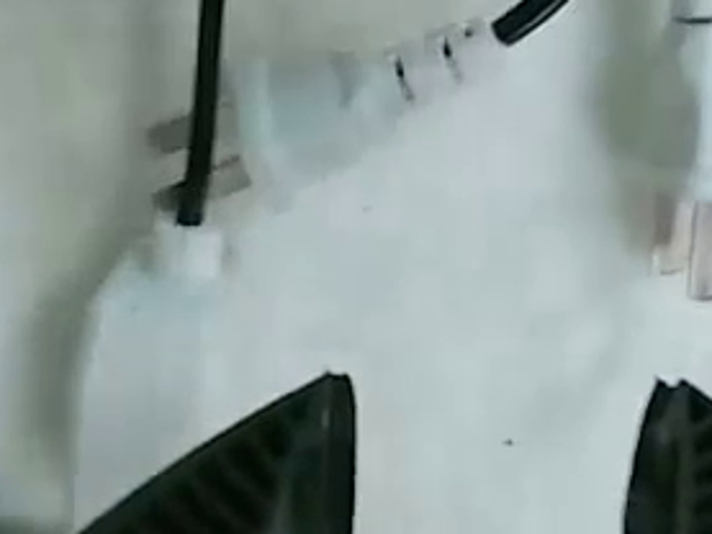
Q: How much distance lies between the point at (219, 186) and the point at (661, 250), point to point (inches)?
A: 2.8
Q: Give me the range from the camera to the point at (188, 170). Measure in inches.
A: 6.8
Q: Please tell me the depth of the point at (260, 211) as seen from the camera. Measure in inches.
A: 7.2
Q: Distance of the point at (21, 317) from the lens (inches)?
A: 7.5
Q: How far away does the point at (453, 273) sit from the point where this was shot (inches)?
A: 7.3
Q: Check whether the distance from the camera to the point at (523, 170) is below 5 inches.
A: No.
